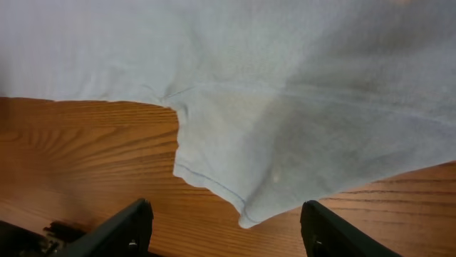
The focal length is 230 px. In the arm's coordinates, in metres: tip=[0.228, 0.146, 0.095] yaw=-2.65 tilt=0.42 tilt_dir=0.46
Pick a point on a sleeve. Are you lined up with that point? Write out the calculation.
Sleeve: pixel (286, 122)
Going straight down, the gripper lands at: (280, 123)
Offset right in the picture ≈ 0.004 m
Offset up in the picture ≈ 0.001 m
Picture right, in the arm's axes = (cos(yaw), sin(yaw)) = (cos(-2.65), sin(-2.65)) = (-0.882, -0.472)
Picture up, in the arm's axes = (-sin(yaw), cos(yaw)) = (0.472, -0.882)
Move = offset right * picture right + offset up * picture up = 0.004 * (-0.882, -0.472) + 0.001 * (0.472, -0.882) = (-0.003, -0.003) m
New position = tip + move = (0.228, 0.146) + (-0.003, -0.003) = (0.225, 0.143) m
Distance to move = sqrt((-0.003)^2 + (-0.003)^2) = 0.004 m
Lined up (within 0.02 m)? 0.004 < 0.02, so yes
